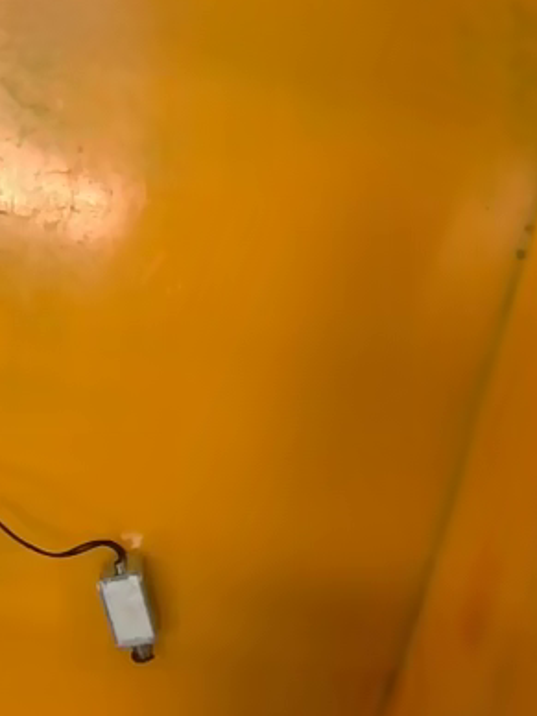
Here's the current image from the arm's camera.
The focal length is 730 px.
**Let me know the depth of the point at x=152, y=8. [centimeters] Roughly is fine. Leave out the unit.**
16

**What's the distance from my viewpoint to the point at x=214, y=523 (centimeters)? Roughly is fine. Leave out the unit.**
18

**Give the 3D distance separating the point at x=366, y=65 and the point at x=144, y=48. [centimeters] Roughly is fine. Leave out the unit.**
5

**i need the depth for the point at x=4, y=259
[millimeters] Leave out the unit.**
167

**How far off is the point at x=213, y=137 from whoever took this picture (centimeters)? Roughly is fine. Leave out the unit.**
17

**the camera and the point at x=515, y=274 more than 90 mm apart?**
yep

